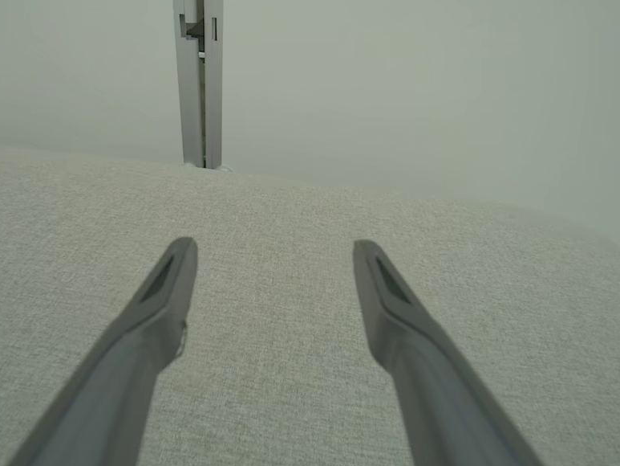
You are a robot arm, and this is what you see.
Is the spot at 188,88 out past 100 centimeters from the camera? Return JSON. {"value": false}
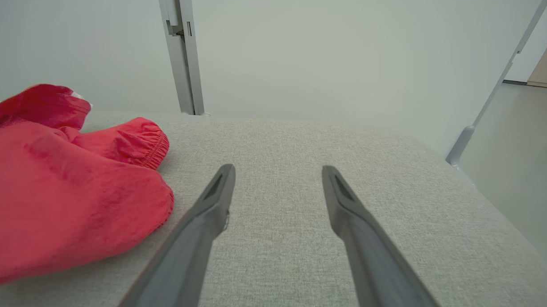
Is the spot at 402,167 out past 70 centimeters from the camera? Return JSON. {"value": false}
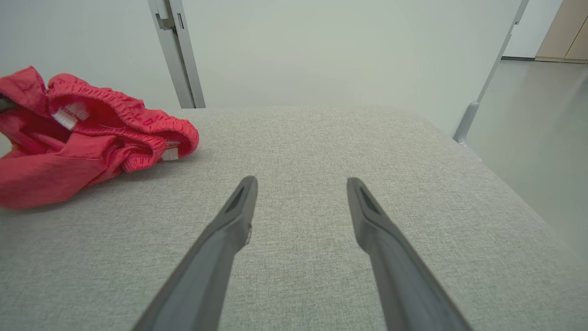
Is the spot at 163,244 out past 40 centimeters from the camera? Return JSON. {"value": false}
